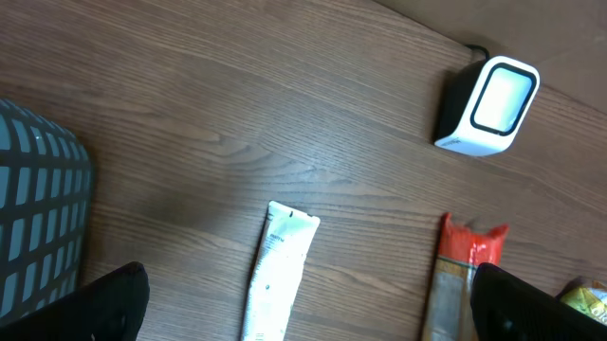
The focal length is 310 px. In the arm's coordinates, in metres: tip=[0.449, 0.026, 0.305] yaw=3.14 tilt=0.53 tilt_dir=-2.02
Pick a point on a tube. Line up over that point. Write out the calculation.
Tube: at (289, 228)
Going straight down, the gripper lands at: (244, 201)
Error right in the image ~ 0.056 m
Error up in the image ~ -0.033 m
Image right, in the arm's axes = (cos(yaw), sin(yaw)) = (cos(3.14), sin(3.14)) = (-1.000, 0.002)
Image up, in the arm's axes = (-sin(yaw), cos(yaw)) = (-0.002, -1.000)
Move = error right * image right + error up * image up = 0.056 * (-1.000, 0.002) + (-0.033) * (-0.002, -1.000) = (-0.056, 0.033) m
Goal = tip + move = (0.449, 0.026) + (-0.056, 0.033) = (0.393, 0.059) m
Distance to move = sqrt((-0.056)**2 + 0.033**2) = 0.065 m
Lined up already (within 0.02 m)? 0.065 >= 0.02, so no
